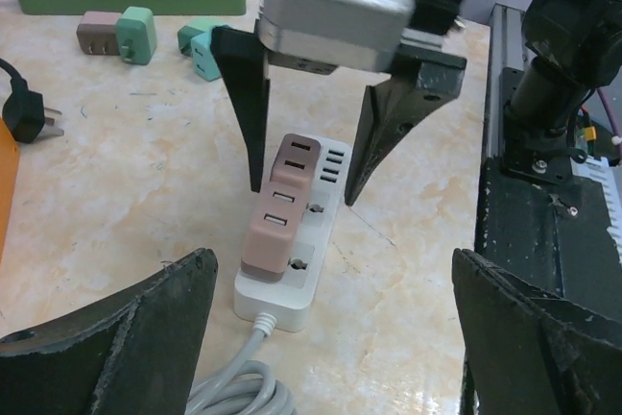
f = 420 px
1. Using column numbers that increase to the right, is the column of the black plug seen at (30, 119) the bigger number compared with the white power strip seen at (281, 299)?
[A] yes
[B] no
[B]
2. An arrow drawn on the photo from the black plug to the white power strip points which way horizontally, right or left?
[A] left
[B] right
[B]
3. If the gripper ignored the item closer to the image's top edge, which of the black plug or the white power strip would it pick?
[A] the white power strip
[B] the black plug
[A]
